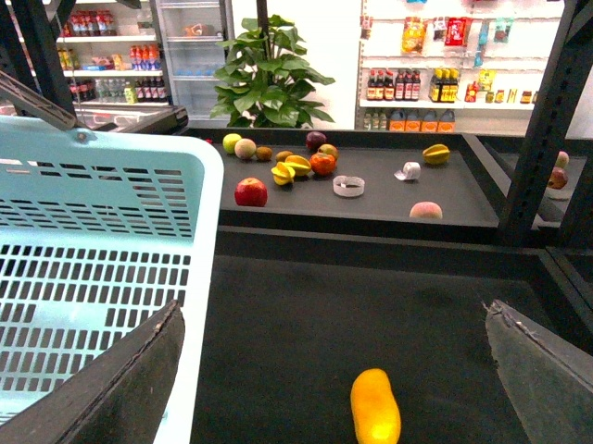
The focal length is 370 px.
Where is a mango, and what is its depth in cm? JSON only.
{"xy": [375, 407], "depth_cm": 48.9}
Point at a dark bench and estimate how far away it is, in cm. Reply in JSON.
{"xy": [306, 324], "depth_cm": 68.7}
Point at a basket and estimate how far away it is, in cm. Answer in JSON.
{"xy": [94, 185], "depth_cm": 38.5}
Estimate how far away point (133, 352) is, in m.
0.078
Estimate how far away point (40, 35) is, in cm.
79.4
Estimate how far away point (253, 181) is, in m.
1.065
